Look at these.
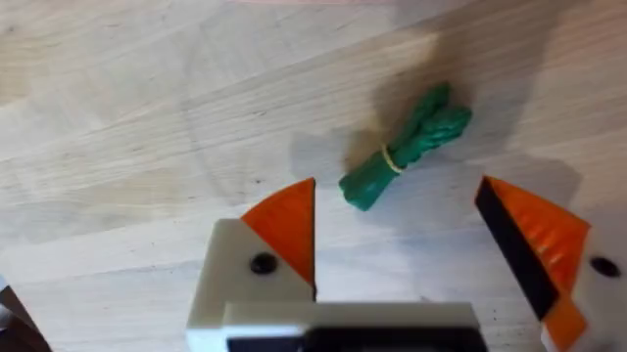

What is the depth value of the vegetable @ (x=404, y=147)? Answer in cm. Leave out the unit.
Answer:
22.6
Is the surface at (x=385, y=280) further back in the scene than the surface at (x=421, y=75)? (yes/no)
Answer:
yes
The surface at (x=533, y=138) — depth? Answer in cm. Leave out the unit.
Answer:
22.2
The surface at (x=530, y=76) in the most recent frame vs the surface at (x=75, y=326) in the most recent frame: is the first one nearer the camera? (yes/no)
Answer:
yes
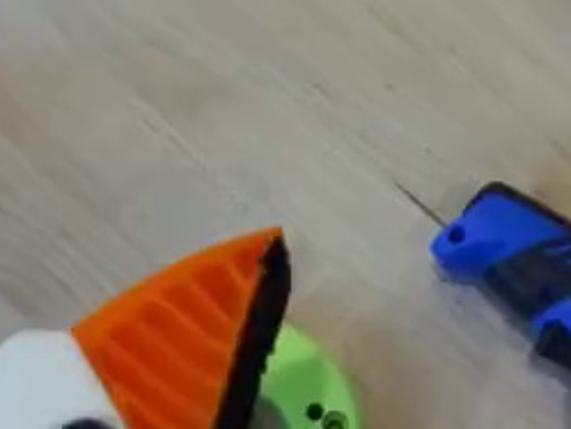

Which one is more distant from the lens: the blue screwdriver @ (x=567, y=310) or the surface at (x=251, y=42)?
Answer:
surface at (x=251, y=42)
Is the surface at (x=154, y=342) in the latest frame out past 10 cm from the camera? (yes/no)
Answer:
yes
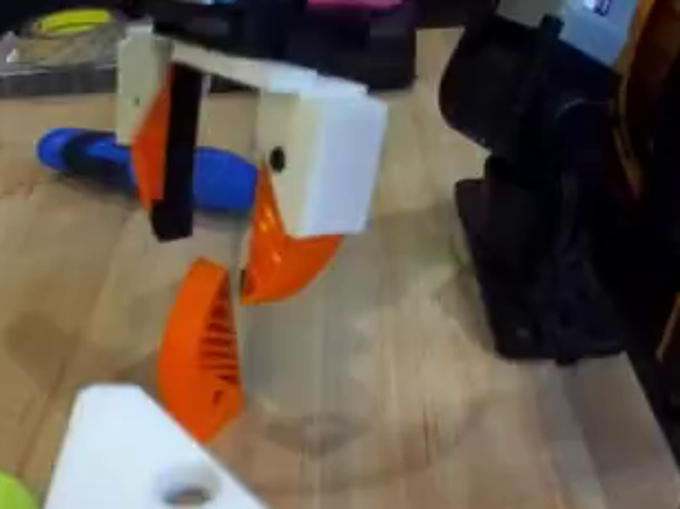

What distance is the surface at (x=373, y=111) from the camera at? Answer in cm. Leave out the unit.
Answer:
30.5
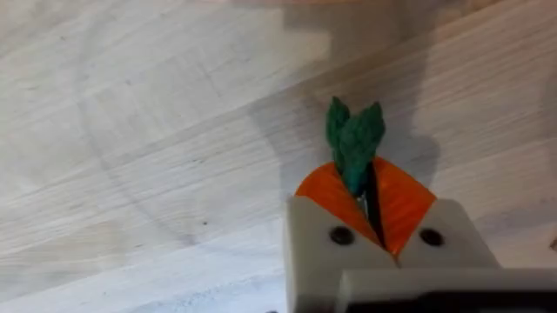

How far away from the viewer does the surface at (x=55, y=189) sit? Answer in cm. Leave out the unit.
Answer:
26.7
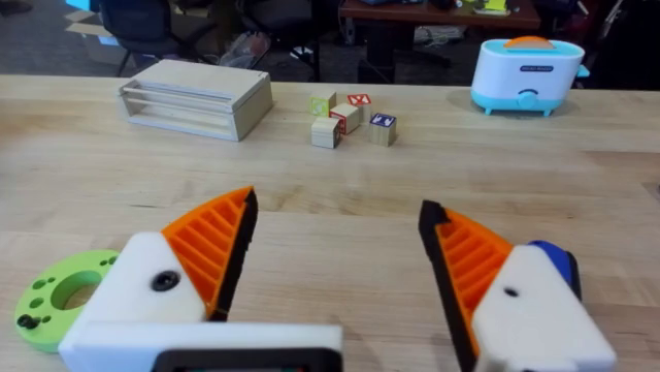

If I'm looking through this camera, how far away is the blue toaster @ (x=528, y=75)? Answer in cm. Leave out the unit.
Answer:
51.1
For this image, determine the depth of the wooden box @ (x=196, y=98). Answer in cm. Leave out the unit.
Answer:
52.6
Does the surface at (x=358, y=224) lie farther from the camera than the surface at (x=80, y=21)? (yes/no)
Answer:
no
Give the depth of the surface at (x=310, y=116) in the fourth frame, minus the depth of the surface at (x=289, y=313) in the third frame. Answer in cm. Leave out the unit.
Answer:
-27.3
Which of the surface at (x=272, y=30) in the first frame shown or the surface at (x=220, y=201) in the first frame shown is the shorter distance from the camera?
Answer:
surface at (x=272, y=30) in the first frame shown
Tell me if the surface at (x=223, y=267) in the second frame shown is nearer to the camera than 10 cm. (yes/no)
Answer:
no
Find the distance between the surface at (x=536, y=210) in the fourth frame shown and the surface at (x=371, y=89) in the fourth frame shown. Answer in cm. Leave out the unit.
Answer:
15.3
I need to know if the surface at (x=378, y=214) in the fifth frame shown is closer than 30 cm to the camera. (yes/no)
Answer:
no
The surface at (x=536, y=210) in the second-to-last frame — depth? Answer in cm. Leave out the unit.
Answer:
23.0
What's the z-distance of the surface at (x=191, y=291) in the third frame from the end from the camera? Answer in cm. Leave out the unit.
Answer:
37.5
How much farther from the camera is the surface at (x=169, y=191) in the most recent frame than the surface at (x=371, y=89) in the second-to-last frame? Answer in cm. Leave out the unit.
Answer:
22.3
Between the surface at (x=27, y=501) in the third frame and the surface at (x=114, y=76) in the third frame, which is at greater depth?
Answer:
surface at (x=114, y=76) in the third frame
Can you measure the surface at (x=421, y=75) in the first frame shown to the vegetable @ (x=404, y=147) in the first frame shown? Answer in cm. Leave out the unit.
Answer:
4.7
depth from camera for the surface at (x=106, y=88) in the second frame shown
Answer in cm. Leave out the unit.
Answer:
37.4
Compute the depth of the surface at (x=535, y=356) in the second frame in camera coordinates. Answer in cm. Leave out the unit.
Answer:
32.9
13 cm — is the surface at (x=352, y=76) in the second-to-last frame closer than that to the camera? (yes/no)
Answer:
no
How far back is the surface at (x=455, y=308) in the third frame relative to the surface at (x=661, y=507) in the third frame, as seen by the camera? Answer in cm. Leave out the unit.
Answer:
13.0
